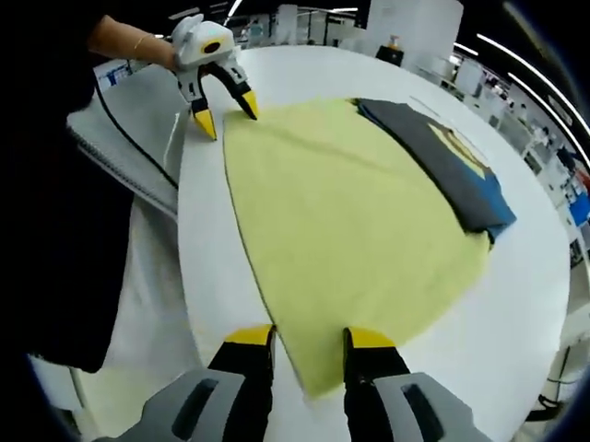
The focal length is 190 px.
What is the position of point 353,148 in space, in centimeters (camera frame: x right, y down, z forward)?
(5.6, -10.4, 20.9)

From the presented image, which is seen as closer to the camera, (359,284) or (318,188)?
(359,284)

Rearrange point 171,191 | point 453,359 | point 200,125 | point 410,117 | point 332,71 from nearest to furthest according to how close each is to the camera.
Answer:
point 453,359 < point 171,191 < point 200,125 < point 410,117 < point 332,71

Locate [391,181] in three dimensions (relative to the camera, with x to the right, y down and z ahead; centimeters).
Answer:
(8.9, -5.7, 18.4)

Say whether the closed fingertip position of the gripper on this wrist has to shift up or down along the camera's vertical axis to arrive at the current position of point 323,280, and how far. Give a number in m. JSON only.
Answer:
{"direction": "up", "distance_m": 0.025}

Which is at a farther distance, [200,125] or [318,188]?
[200,125]

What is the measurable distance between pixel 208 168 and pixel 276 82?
0.335 meters

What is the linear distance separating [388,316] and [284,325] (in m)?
0.071

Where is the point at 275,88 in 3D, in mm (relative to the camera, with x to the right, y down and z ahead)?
(-64, -311, 322)

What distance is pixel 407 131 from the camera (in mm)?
246

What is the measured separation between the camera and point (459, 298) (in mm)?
124

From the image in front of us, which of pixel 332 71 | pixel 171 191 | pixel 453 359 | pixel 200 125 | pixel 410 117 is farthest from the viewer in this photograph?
pixel 332 71

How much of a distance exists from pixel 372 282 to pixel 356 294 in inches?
0.62

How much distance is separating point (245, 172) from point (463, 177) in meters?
0.286

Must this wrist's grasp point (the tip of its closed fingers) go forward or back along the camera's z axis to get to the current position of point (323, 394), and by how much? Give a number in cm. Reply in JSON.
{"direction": "back", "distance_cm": 3.6}

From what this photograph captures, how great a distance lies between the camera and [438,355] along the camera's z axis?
0.102 metres

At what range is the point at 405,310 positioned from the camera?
0.397ft

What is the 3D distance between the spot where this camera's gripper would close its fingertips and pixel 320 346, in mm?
24

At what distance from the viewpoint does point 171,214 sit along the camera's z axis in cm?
17.9

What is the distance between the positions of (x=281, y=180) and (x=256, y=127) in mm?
115

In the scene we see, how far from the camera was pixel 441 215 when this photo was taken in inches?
6.57

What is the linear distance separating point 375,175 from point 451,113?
53.3cm

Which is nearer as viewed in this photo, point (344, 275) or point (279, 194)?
point (344, 275)

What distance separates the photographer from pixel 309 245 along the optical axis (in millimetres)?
145

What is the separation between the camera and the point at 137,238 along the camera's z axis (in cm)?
14.7

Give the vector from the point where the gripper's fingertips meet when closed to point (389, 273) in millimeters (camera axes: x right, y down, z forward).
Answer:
(51, -28, 8)

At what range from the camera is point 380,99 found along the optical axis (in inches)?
12.84
